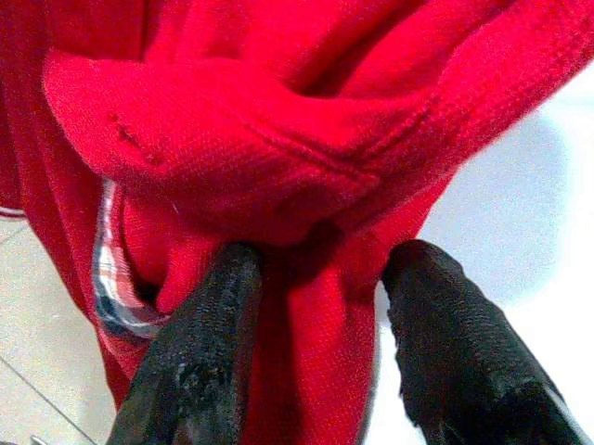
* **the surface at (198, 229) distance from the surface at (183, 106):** 3.7 cm.
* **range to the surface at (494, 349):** 6.2 cm.
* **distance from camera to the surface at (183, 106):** 6.7 cm.
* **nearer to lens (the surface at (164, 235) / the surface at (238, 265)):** The surface at (238, 265).
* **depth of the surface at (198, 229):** 9.6 cm.
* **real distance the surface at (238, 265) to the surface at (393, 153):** 3.9 cm.
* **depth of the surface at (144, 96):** 7.1 cm.
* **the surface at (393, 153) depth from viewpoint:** 6.1 cm.
